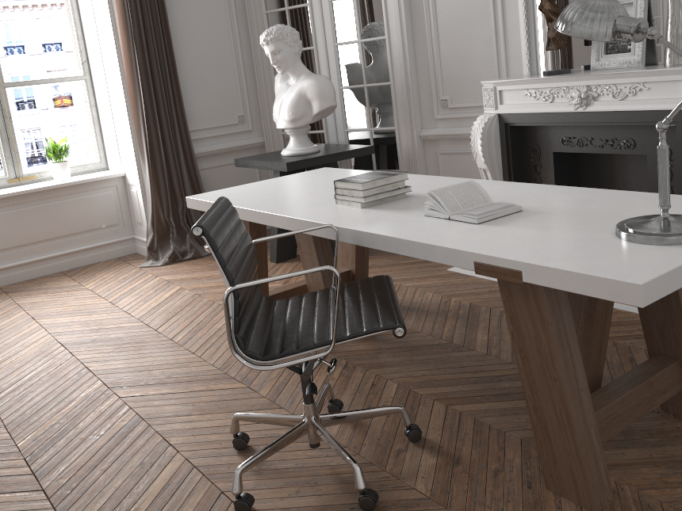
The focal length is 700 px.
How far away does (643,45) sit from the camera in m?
3.67

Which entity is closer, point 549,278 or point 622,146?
point 549,278

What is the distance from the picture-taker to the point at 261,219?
3072 mm

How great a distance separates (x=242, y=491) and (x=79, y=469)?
763mm

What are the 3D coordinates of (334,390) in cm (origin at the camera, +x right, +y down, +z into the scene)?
(-3, 56, 300)

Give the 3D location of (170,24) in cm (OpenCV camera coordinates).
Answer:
(-136, -183, 550)

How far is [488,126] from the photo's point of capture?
4.20 m

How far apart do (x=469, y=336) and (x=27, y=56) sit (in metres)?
6.94

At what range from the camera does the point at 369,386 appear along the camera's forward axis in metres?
2.99

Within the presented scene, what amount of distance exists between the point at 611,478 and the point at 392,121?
11.4 ft

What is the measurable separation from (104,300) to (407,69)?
2619 millimetres

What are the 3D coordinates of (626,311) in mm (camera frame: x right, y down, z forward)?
(1394, 275, 3409)

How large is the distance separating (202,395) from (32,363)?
1.19 metres

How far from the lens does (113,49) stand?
534 cm

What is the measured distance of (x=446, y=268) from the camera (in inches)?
175

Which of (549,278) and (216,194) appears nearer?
(549,278)

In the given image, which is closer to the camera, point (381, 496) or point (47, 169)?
point (381, 496)

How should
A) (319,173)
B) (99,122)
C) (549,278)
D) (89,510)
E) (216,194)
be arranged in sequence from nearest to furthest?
1. (549,278)
2. (89,510)
3. (216,194)
4. (319,173)
5. (99,122)

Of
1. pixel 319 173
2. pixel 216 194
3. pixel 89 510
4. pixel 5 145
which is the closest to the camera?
pixel 89 510

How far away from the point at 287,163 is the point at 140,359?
1.66 metres

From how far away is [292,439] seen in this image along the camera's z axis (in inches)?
93.8

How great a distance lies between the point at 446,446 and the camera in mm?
2463

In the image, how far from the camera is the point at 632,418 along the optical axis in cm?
221
